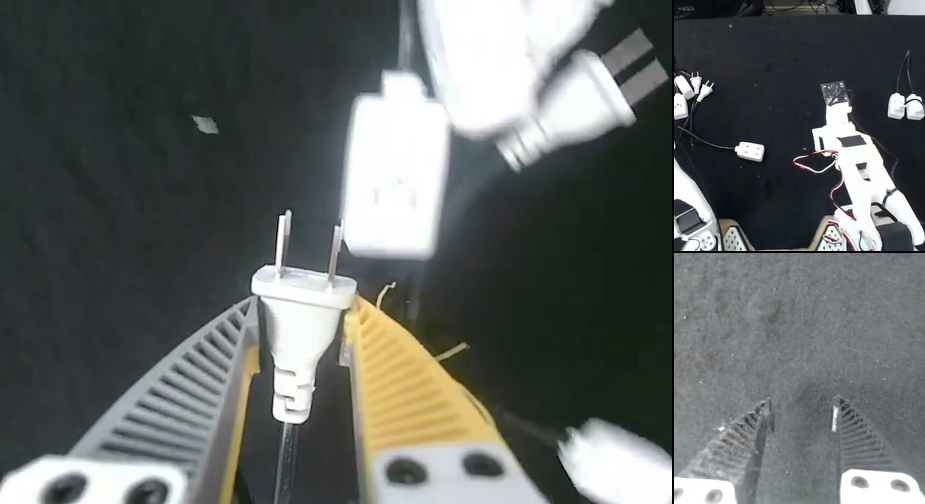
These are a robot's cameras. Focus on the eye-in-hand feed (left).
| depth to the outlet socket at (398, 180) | 0.146 meters. |
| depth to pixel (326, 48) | 0.140 meters. |
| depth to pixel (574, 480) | 0.216 meters. |
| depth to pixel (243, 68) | 0.143 meters. |
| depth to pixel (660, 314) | 0.179 meters. |
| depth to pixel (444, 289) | 0.171 meters. |
